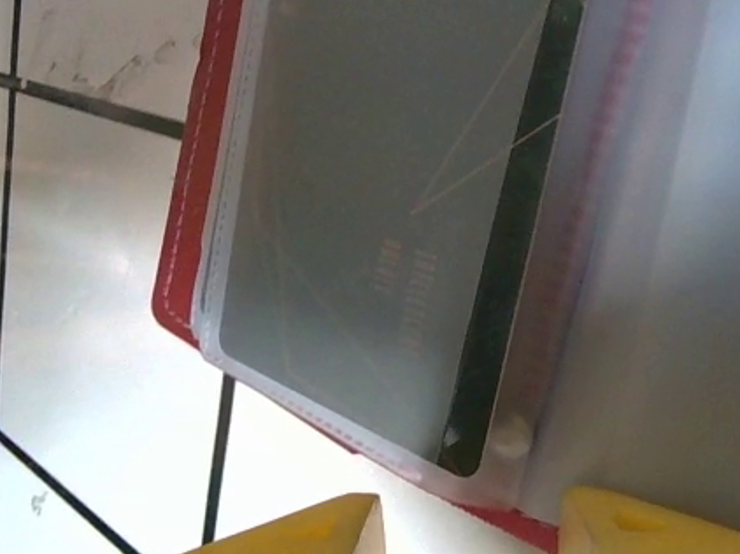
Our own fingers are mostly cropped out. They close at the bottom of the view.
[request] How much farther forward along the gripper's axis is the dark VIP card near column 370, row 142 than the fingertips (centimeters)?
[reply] 3cm.
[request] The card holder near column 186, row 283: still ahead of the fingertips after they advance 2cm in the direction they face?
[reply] Yes.
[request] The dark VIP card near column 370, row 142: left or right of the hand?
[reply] Left.
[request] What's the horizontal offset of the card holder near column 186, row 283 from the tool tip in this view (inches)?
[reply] Left: 2in.
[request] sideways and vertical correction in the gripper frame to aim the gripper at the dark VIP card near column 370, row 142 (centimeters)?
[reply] Left: 1cm; up: 4cm.
